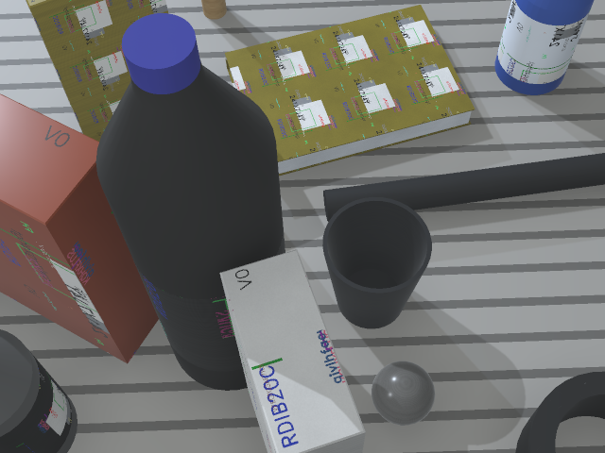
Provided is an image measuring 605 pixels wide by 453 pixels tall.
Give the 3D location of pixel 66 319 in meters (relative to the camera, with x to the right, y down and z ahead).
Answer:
(-0.165, 0.065, 0.579)

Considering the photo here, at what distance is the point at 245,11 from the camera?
762 millimetres

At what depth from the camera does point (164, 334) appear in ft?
1.986

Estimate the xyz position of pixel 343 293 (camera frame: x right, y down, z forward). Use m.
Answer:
(0.028, 0.045, 0.554)

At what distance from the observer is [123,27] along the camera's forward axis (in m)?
0.599

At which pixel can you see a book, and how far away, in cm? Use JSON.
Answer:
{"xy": [352, 88], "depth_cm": 68.8}

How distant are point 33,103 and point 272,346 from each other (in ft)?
1.373

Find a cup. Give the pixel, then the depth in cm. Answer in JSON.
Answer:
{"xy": [375, 259], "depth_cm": 61.3}

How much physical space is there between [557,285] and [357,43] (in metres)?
0.265

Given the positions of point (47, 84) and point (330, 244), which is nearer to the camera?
point (330, 244)

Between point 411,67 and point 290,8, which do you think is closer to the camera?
point 411,67

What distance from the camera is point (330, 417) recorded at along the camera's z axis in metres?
0.379

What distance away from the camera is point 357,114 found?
2.213ft

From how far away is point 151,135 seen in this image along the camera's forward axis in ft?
1.170

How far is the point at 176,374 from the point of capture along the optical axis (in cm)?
59.0

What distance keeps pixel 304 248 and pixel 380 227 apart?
79 millimetres

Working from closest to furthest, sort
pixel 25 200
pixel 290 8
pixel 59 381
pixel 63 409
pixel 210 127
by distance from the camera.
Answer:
pixel 210 127 < pixel 25 200 < pixel 63 409 < pixel 59 381 < pixel 290 8

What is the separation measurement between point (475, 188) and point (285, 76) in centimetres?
18.7

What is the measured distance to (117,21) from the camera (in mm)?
591
